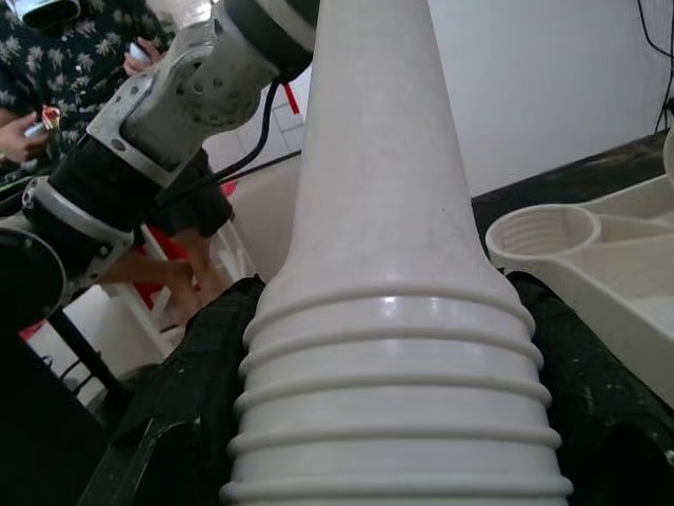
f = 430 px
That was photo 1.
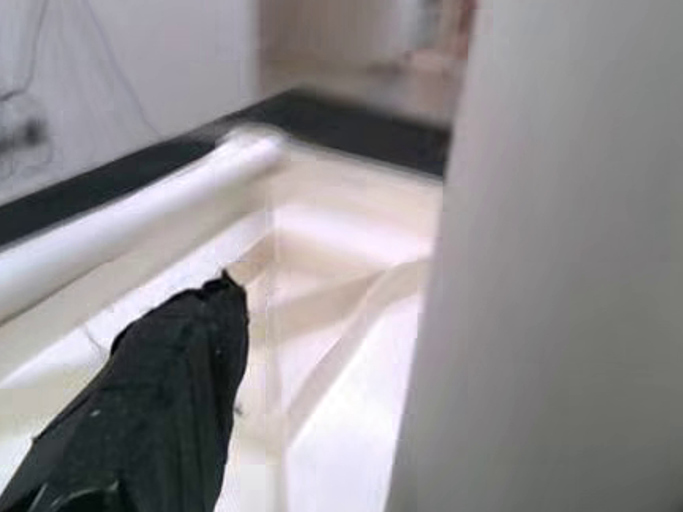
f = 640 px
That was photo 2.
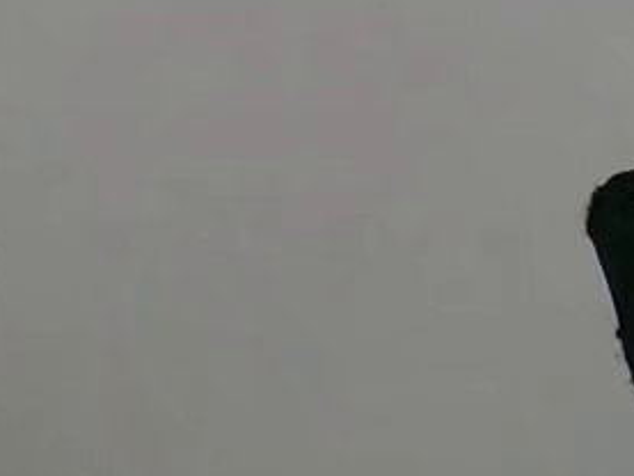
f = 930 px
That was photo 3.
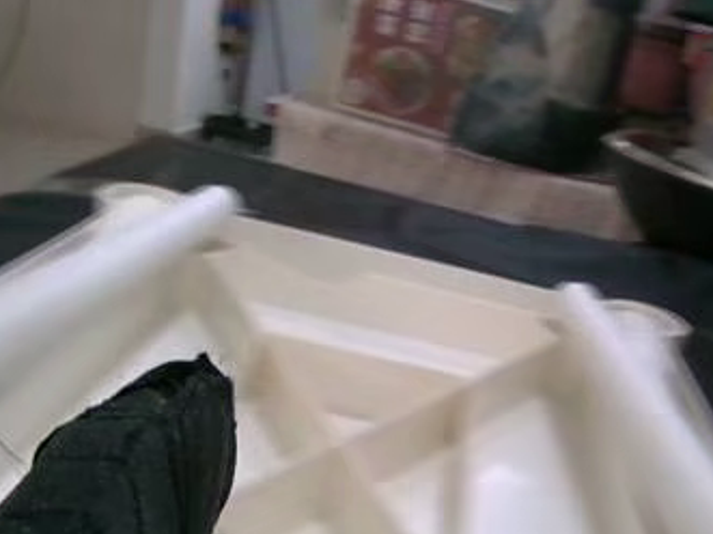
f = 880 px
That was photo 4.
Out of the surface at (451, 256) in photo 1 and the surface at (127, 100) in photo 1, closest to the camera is the surface at (451, 256) in photo 1.
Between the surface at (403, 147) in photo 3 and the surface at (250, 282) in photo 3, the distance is 3.4 inches.
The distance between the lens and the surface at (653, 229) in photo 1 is 8.4 inches.
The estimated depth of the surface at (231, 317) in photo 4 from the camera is 18.0 inches.
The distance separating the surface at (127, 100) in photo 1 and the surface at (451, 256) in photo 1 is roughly 9.4 inches.
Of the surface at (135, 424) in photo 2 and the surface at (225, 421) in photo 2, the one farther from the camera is the surface at (225, 421) in photo 2.
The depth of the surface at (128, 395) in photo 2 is 2.7 inches.
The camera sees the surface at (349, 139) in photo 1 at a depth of 3.0 inches.
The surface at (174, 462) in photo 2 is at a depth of 2.9 inches.
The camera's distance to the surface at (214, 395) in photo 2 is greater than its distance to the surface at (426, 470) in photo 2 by 0.8 inches.
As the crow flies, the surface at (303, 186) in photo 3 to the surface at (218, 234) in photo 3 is 1.6 inches.
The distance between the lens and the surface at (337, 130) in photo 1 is 3.2 inches.
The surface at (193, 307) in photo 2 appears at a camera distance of 3.5 inches.
